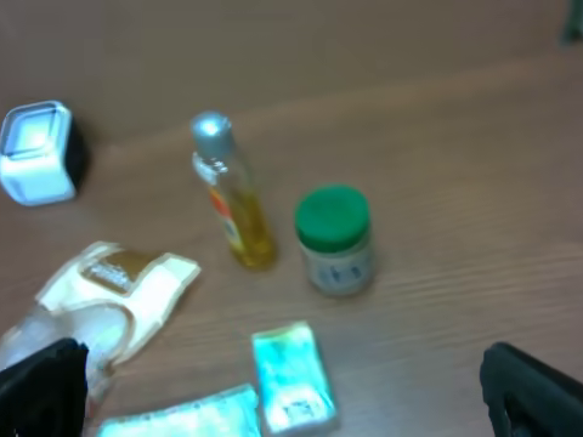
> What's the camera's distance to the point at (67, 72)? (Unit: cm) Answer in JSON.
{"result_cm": 57.9}
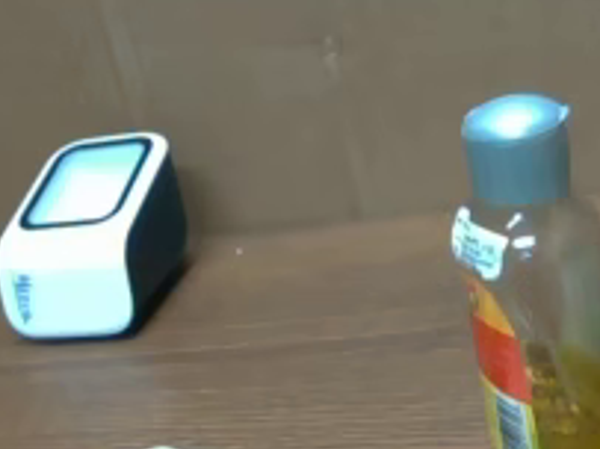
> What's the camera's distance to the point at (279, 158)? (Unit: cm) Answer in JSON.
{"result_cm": 65.9}
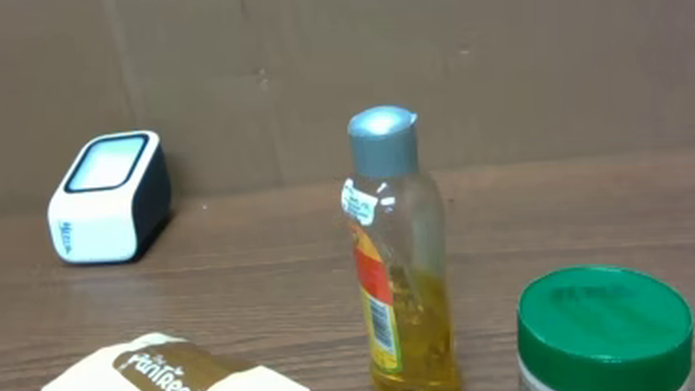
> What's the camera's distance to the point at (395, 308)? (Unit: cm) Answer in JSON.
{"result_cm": 31.3}
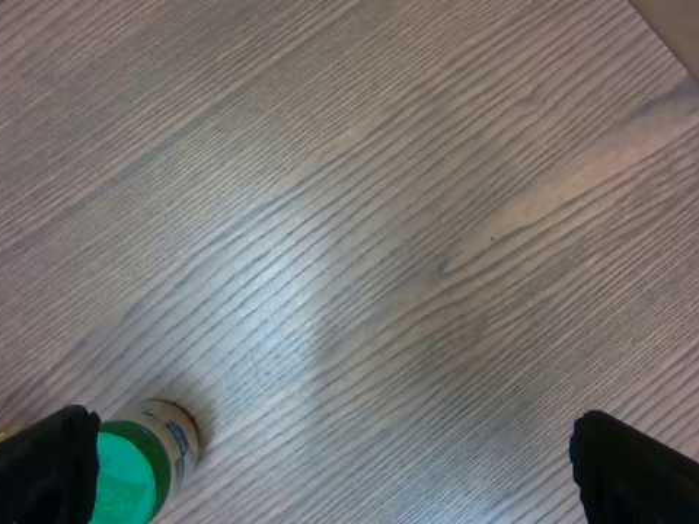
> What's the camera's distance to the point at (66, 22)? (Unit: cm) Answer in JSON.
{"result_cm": 36.6}
